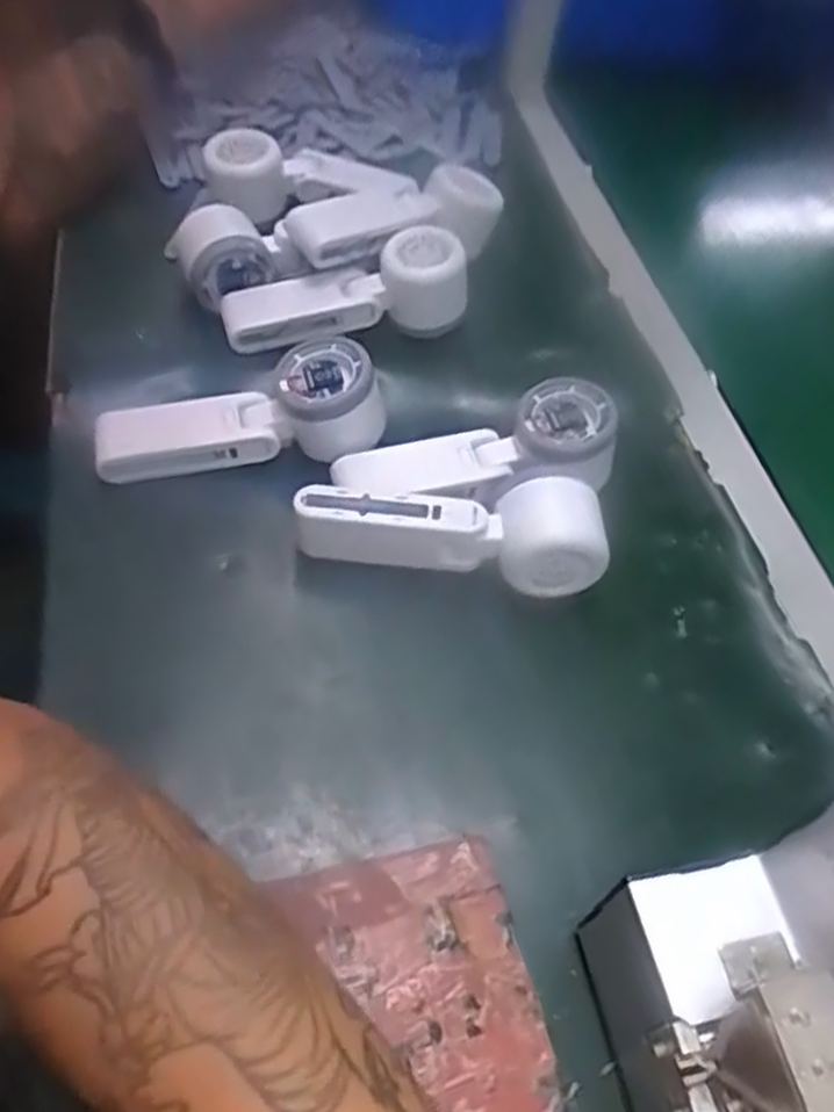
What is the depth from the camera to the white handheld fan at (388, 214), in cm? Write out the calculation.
Opposite edges: (283, 223), (502, 208)
Physical size parallel to the image plane ≈ 15.2 cm
Size in pixels = √((502 − 283)² + (223 − 208)²) = 220 px
Focal length ≈ 860 px
Distance from the camera = focal length × physical size ÷ size in pixels = 860 × 15.2 ÷ 220 = 59.4 cm
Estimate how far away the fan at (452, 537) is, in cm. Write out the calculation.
Opposite edges: (298, 537), (607, 537)
Physical size parallel to the image plane ≈ 17.0 cm
Size in pixels = 607 − 298 = 309 px
Distance from the camera = focal length × physical size ÷ size in pixels = 860 × 17.0 ÷ 309 = 47.3 cm
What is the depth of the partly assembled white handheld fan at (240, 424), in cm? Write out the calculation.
Opposite edges: (99, 477), (377, 381)
Physical size parallel to the image plane ≈ 17.3 cm
Size in pixels = √((377 − 99)² + (477 − 381)²) = 294 px
Distance from the camera = focal length × physical size ÷ size in pixels = 860 × 17.3 ÷ 294 = 50.6 cm
